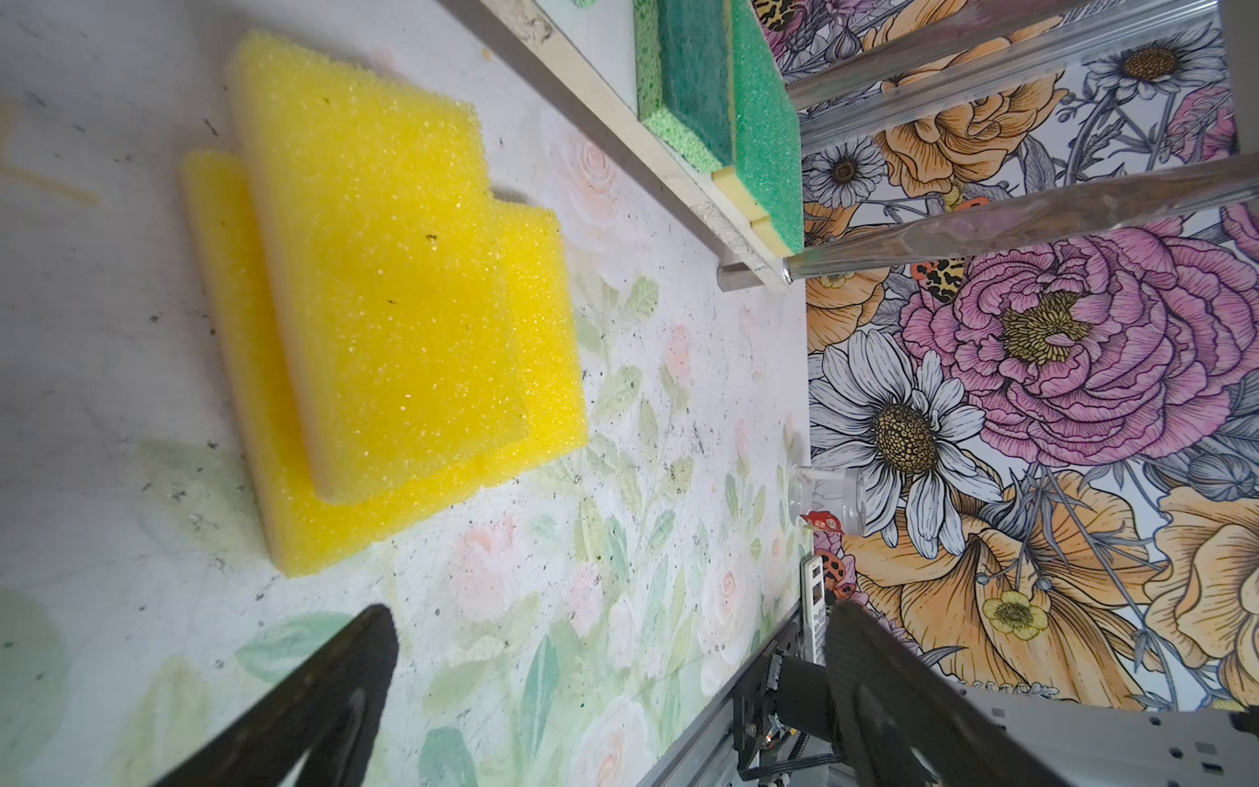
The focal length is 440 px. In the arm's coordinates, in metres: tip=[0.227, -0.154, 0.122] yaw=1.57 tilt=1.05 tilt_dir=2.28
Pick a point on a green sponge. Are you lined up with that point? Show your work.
Green sponge: pixel (679, 28)
Where the gripper would land, going straight down: (359, 555)
Gap right in the picture ≈ 0.088 m
Gap up in the picture ≈ 0.217 m
Picture right, in the arm's axes = (cos(yaw), sin(yaw)) = (cos(1.57), sin(1.57)) = (0.001, 1.000)
Picture up, in the arm's axes = (-sin(yaw), cos(yaw)) = (-1.000, 0.001)
Move = gap right * picture right + gap up * picture up = 0.088 * (0.001, 1.000) + 0.217 * (-1.000, 0.001) = (-0.217, 0.088) m
Target = tip + move = (0.227, -0.154) + (-0.217, 0.088) = (0.010, -0.066) m
Length of the move = sqrt((-0.217)^2 + 0.088^2) = 0.234 m
Lined up (within 0.02 m)? 0.234 >= 0.02, so no
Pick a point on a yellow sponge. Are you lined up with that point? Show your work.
Yellow sponge: pixel (369, 178)
Where the gripper would land, going straight down: (359, 555)
Gap right in the picture ≈ -0.025 m, after correcting for the viewing angle (in raw pixels, the point is right of the landing spot)
Gap up in the picture ≈ 0.110 m
Picture right, in the arm's axes = (cos(yaw), sin(yaw)) = (cos(1.57), sin(1.57)) = (0.001, 1.000)
Picture up, in the arm's axes = (-sin(yaw), cos(yaw)) = (-1.000, 0.001)
Move = gap right * picture right + gap up * picture up = -0.025 * (0.001, 1.000) + 0.110 * (-1.000, 0.001) = (-0.110, -0.025) m
Target = tip + move = (0.227, -0.154) + (-0.110, -0.025) = (0.117, -0.179) m
Length of the move = sqrt((-0.110)^2 + (-0.025)^2) = 0.113 m
Lined up (within 0.02 m)? 0.113 >= 0.02, so no
